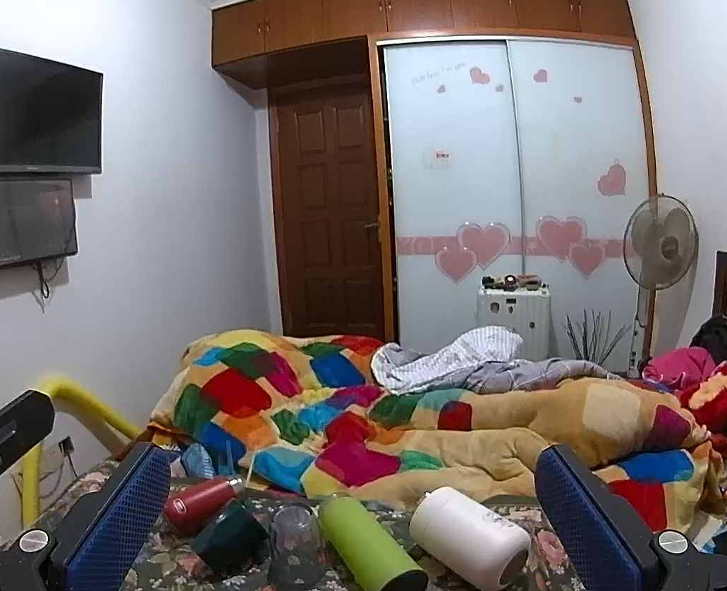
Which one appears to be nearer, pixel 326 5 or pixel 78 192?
pixel 78 192

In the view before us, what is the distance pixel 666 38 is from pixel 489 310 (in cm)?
175.7

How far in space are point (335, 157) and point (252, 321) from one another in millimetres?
1318

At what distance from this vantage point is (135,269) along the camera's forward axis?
6.003ft

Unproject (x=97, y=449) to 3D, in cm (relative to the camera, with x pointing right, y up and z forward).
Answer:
(-110.5, -62.4, 148.6)

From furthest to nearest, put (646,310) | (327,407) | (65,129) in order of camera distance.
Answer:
(646,310), (65,129), (327,407)

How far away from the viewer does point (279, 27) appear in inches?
90.62

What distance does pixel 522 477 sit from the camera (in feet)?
2.381

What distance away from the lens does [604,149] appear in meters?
2.057

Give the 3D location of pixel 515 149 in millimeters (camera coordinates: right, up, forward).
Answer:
(828, 804, 2185)

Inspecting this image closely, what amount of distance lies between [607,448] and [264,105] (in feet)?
10.468

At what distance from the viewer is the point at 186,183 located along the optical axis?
7.403 ft

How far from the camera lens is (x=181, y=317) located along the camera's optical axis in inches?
86.32

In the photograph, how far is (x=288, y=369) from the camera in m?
1.221

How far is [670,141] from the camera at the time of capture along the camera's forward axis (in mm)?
1762

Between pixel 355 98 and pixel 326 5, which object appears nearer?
pixel 326 5

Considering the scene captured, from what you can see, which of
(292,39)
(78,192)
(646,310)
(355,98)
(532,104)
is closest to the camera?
(78,192)

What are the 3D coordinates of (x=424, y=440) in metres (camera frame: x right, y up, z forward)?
(0.133, -0.312, 0.905)

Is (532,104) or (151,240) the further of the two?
(532,104)

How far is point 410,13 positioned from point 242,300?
2.143m

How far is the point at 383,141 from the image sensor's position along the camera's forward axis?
2.318 m

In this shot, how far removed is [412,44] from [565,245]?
141.6 centimetres

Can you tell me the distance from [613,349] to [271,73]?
2.806 meters
